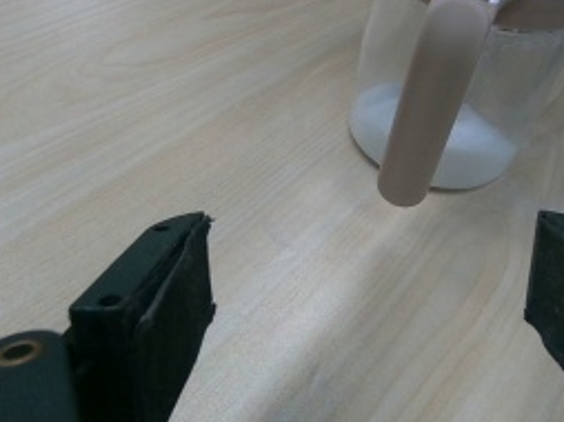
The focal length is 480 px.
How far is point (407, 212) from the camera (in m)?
0.199
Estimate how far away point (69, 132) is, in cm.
20.5
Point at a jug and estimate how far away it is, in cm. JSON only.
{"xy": [485, 3], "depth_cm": 12.8}
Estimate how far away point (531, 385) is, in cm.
15.4
